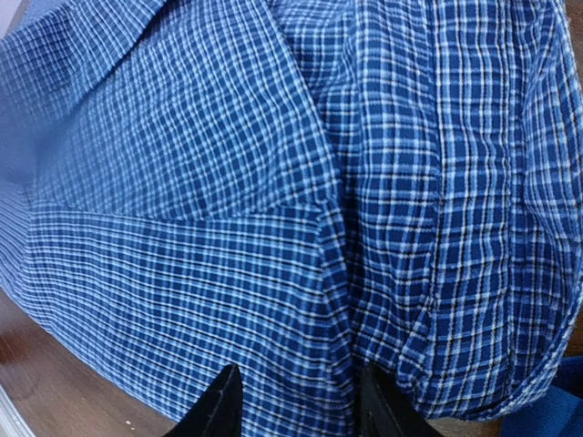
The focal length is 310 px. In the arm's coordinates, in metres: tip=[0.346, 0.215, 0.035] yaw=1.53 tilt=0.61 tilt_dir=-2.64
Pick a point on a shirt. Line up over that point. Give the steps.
Shirt: pixel (182, 181)
Going straight down, the gripper lands at: (307, 374)
Offset right in the image ≈ -0.059 m
Offset up in the image ≈ 0.075 m
Image right, in the arm's axes = (cos(yaw), sin(yaw)) = (cos(1.53), sin(1.53)) = (0.041, 0.999)
Image up, in the arm's axes = (-sin(yaw), cos(yaw)) = (-0.999, 0.041)
Move = offset right · image right + offset up · image up = -0.059 · (0.041, 0.999) + 0.075 · (-0.999, 0.041) = (-0.077, -0.056) m
Target = tip + move = (0.346, 0.215) + (-0.077, -0.056) = (0.269, 0.159) m
Length of the move = √((-0.077)² + (-0.056)²) = 0.095 m
Lined up before moving (within 0.02 m)? 0.095 ≥ 0.02, so no
